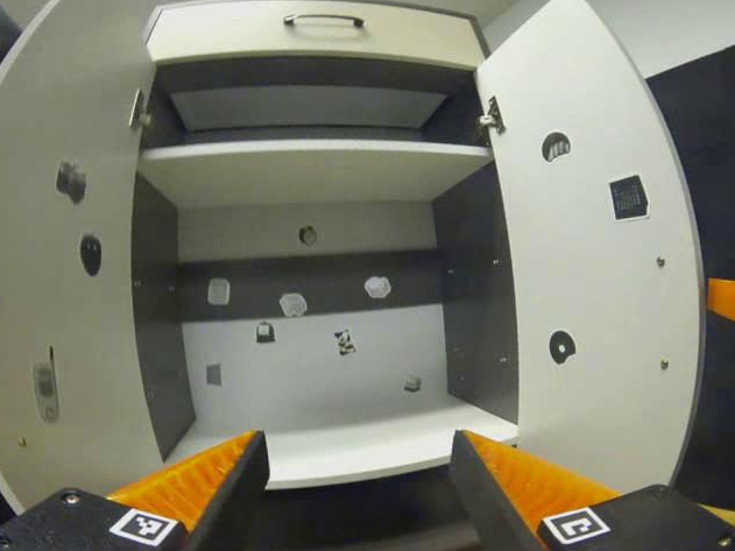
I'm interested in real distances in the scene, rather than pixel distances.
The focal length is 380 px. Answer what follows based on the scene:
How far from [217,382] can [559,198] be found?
601mm

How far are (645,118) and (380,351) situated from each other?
1.832ft

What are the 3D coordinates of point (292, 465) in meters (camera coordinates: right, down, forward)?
(-0.088, 0.259, 0.388)

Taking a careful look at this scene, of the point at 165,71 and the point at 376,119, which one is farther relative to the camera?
the point at 376,119

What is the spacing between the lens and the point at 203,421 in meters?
0.56

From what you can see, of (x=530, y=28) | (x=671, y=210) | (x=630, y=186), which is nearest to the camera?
(x=671, y=210)

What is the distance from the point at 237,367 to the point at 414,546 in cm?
43.3

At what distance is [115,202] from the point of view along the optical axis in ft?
1.00

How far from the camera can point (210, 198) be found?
0.56 metres

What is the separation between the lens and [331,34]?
1.311 feet

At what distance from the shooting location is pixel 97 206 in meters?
0.26

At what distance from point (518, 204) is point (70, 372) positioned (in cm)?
48.6

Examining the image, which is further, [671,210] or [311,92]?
[311,92]

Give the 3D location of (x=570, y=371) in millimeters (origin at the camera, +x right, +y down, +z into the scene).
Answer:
(208, 111, 331)

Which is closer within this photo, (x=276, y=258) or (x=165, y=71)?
(x=165, y=71)

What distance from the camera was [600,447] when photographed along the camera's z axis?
0.892 feet

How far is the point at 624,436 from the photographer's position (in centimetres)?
24.6

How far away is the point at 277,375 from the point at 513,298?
0.41 meters

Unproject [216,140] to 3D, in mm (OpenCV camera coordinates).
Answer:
(-286, -291, 622)

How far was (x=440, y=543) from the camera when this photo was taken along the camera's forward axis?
0.37m

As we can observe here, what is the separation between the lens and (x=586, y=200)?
30.8 centimetres

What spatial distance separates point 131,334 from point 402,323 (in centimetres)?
44.9

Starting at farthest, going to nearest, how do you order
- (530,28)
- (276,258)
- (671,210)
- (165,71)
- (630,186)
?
(276,258) > (165,71) > (530,28) > (630,186) > (671,210)
